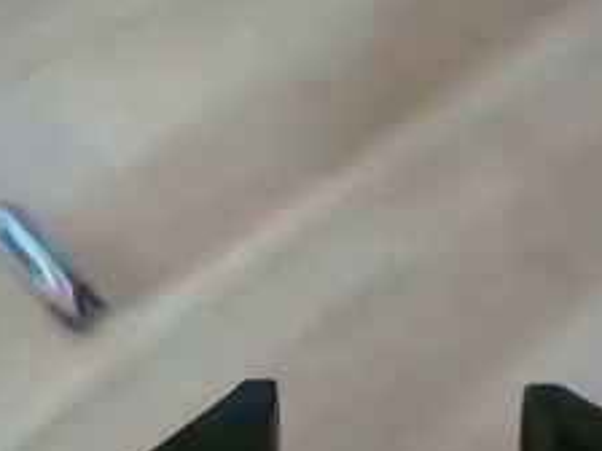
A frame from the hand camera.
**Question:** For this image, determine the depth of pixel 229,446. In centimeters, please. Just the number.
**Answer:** 8.4

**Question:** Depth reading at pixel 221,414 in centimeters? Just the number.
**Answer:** 9.4

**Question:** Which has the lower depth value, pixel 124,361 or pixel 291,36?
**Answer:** pixel 124,361

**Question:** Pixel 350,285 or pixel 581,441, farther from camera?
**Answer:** pixel 350,285

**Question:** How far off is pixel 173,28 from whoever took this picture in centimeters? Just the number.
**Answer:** 33.8

